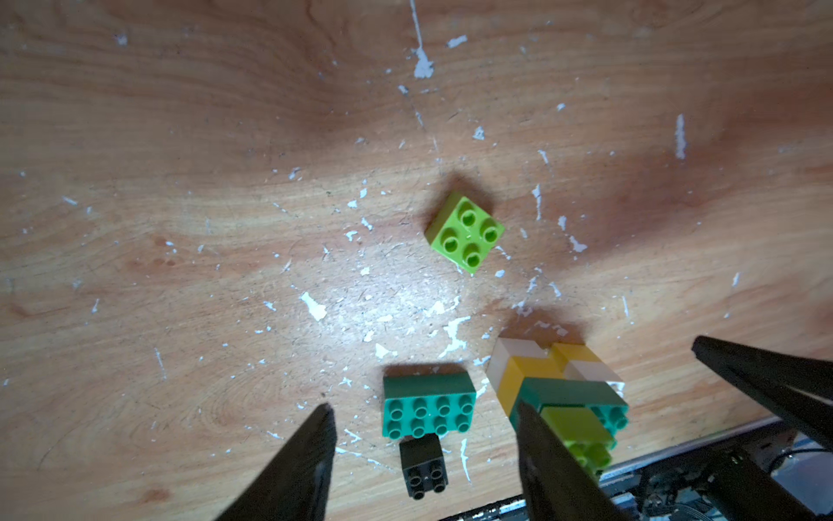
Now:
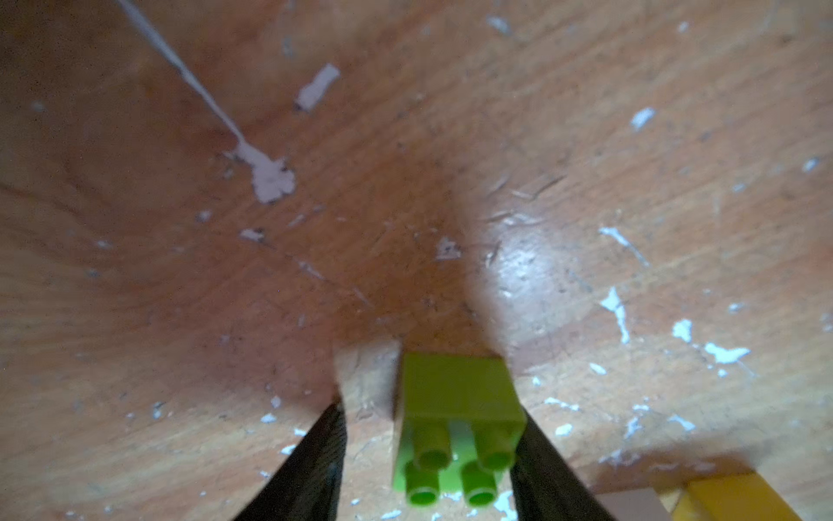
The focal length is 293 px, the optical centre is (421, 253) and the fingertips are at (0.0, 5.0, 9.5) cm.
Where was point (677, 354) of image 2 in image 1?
[558, 237]
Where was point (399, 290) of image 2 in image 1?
[451, 146]
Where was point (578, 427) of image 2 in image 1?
[507, 274]
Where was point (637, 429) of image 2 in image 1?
[534, 286]
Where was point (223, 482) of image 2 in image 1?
[296, 249]
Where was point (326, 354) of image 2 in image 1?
[404, 171]
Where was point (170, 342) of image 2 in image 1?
[331, 130]
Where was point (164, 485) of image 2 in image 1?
[255, 238]
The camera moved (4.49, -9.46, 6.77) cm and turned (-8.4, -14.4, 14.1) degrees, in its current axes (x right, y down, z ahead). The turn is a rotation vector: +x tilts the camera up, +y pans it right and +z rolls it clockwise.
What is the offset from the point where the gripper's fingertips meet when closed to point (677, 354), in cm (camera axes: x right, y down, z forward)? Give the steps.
Match in image 1: (558, 237)
Lens distortion: small
Without the rotation = (558, 237) rotated by (8.4, 14.4, -14.1) degrees = (652, 136)
Parallax in y = 136 − 354 = -218 px
Pixels from centre = 136 − 253 = -117 px
Depth = (focal length × move down − pixels from centre × move ahead) / parallax = (293 × (-9.46) − (-117) × 6.77) / (-218) = (-2771.78 − (-792.09)) / (-218) = -1979.69 / (-218) = 9.1 cm
Right of the camera = (x − centre x) × depth / focal length = (677 − 421) × 9.1 / 293 = 8.0 cm
Down from the camera = (y − centre y) × depth / focal length = (354 − 253) × 9.1 / 293 = 3.1 cm
From the fingertips = (right, down, depth) − fingertips = (8.0, 3.1, 9.1) − (0.0, 5.0, 9.5) = (8.0, -1.9, -0.4) cm
Is that point where the fingertips would close? no
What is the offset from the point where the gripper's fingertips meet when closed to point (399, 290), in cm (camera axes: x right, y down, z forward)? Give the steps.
Match in image 1: (451, 146)
Lens distortion: small, but non-square pixels can throw off triangulation
Depth by eye ≈ 7.8 cm
Right of the camera = (x − centre x) × depth / focal length = (399 − 421) × 7.8 / 293 = -0.6 cm
Down from the camera = (y − centre y) × depth / focal length = (290 − 253) × 7.8 / 293 = 1.0 cm
From the fingertips = (right, down, depth) − fingertips = (-0.6, 1.0, 7.8) − (0.0, 5.0, 9.5) = (-0.6, -4.0, -1.7) cm
Is that point where the fingertips would close? no
